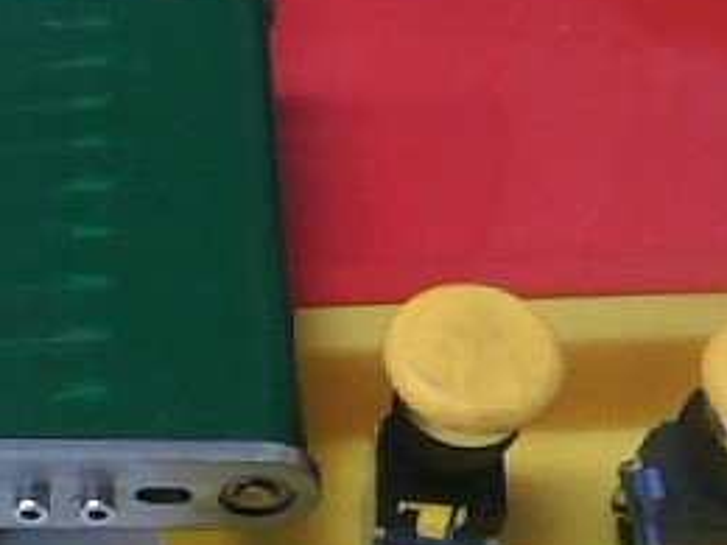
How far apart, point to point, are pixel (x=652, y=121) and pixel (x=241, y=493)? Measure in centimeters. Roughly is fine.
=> I'd say 23 cm.
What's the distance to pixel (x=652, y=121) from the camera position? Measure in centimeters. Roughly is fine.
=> 46 cm from the camera.
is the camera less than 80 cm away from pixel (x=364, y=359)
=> yes
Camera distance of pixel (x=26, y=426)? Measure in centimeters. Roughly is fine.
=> Pixel (x=26, y=426) sits about 28 cm away.
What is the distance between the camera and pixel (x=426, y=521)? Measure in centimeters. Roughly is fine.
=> Roughly 31 cm.
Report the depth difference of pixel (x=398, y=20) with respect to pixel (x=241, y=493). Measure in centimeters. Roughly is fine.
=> It's 19 cm deeper.
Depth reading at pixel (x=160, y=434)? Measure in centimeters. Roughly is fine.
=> Approximately 28 cm.
